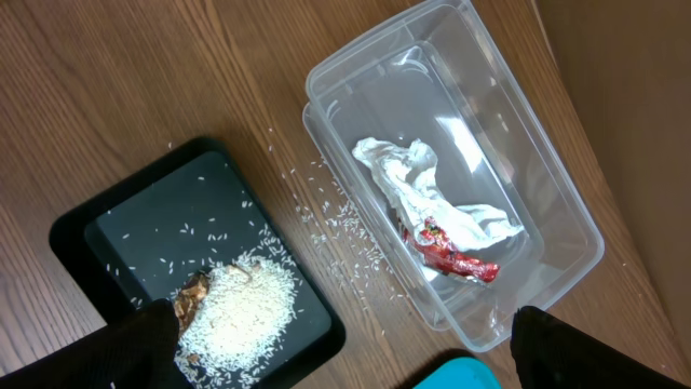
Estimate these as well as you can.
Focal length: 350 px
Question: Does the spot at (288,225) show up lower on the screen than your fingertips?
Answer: No

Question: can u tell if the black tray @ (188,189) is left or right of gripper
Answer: Left

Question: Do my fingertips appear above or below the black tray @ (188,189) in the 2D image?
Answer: Below

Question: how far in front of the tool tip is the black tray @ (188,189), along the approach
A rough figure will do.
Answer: 0.27 m

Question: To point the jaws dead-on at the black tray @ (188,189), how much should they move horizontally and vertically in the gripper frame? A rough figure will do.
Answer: 0.17 m to the left; 0.09 m down

